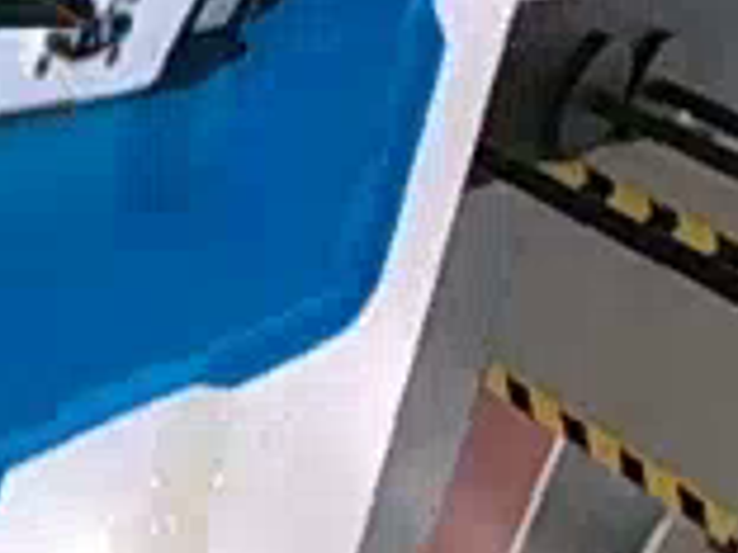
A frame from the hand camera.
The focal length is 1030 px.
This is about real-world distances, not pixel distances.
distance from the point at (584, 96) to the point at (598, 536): 11.0 feet.
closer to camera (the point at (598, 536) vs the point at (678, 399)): The point at (678, 399).
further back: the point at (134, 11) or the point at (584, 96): The point at (584, 96).
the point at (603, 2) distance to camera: 7.8 feet.
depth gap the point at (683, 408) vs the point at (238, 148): 7.1 feet.
